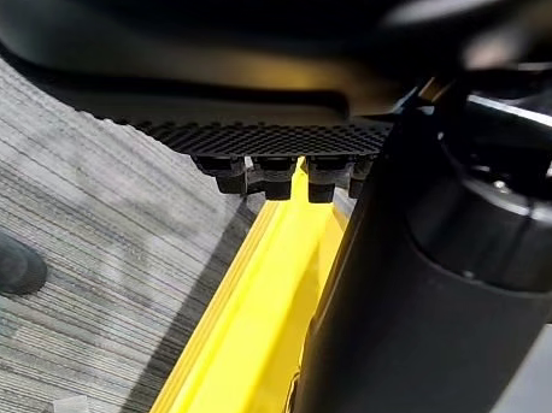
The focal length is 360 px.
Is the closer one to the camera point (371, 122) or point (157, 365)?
point (371, 122)

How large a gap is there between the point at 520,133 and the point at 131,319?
636 mm

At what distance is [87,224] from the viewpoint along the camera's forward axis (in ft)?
1.896

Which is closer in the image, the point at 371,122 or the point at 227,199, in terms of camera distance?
the point at 371,122

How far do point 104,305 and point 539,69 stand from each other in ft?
2.078

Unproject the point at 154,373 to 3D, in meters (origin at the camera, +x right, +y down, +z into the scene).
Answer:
(-0.198, 0.276, 0.603)

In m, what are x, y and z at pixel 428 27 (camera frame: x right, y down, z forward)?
(0.020, -0.023, 0.046)

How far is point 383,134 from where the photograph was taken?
0.250 feet

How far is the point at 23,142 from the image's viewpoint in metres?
0.542

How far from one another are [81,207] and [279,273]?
31.9 cm

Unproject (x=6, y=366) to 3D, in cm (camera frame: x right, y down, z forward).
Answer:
(-36.0, 21.6, 50.5)

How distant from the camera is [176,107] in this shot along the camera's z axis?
0.067m

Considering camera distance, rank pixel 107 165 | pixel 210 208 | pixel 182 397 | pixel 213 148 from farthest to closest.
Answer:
pixel 210 208 > pixel 107 165 > pixel 182 397 > pixel 213 148

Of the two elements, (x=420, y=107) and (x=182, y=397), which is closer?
(x=420, y=107)

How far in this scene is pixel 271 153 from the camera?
9.9 centimetres

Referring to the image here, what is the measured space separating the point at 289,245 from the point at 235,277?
0.089 m

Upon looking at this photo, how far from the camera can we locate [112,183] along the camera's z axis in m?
0.605

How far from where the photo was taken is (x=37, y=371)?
52.4 centimetres

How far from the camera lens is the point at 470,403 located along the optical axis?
69 mm

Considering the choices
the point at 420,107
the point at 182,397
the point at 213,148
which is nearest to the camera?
the point at 420,107

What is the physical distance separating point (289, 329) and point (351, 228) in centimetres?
46.4

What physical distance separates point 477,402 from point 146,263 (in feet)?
2.001

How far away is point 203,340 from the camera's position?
460mm
